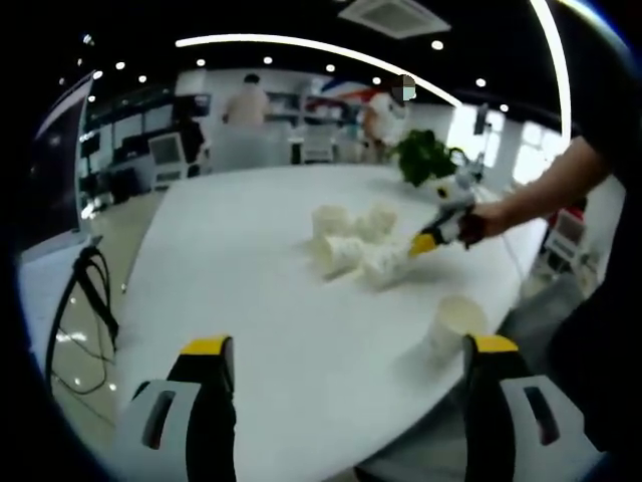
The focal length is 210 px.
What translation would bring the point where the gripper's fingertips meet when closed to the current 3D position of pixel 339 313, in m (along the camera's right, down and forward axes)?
(-0.002, 0.053, 0.195)

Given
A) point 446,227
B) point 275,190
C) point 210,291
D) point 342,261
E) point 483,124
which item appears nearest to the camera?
point 210,291

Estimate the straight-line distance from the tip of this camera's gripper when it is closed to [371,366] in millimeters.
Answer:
166

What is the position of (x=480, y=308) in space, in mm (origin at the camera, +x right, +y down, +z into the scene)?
(184, 82, 233)

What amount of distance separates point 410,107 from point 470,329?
6813mm

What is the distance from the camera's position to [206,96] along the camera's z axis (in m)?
1.887

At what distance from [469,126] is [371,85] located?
2.921m

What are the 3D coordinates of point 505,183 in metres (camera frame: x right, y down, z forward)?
(3.891, -1.522, 3.872)

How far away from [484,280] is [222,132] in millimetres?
1335

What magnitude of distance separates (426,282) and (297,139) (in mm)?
2925

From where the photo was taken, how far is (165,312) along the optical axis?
246 millimetres

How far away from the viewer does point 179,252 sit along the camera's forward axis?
0.379m

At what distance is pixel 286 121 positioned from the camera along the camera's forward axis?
426.9cm

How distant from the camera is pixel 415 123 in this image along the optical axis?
5261 millimetres

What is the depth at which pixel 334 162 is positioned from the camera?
114.40 inches

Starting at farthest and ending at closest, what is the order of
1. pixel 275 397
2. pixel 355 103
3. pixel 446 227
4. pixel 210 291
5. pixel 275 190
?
pixel 355 103, pixel 275 190, pixel 446 227, pixel 210 291, pixel 275 397

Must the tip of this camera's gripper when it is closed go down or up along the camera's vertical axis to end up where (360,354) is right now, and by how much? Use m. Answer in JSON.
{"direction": "down", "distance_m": 0.094}

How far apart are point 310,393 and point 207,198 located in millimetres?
725

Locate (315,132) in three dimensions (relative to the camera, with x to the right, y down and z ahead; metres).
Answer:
(-0.386, -1.623, 2.703)

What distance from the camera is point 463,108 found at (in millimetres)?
4048

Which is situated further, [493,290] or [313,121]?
[313,121]

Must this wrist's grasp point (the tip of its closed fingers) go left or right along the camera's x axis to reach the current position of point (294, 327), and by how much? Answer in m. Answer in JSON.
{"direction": "left", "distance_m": 0.066}

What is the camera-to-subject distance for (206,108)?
6.576 feet

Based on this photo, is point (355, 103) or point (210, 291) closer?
point (210, 291)

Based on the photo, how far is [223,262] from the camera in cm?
37.9

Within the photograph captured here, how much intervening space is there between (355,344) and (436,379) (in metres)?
0.126
